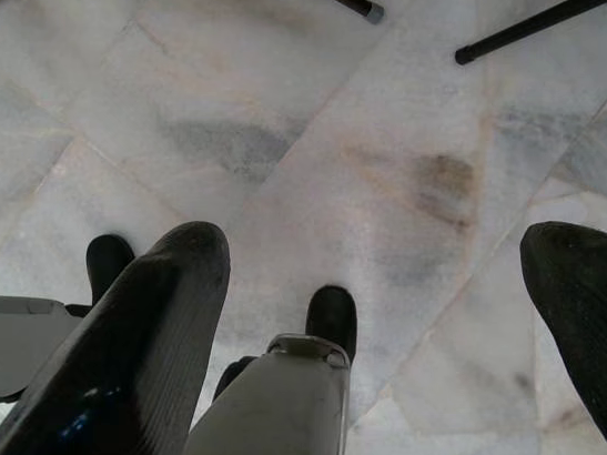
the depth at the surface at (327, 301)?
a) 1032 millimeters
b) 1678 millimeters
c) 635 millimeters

c)

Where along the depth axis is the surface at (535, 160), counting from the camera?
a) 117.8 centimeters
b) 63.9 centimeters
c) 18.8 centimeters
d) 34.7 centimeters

b)

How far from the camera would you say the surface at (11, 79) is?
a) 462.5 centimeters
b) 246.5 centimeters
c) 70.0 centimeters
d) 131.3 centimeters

c)

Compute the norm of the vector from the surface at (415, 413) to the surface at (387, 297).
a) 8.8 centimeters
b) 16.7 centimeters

b)

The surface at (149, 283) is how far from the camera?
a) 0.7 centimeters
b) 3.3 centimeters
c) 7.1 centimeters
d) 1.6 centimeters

c)

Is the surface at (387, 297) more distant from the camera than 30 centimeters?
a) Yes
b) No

a)

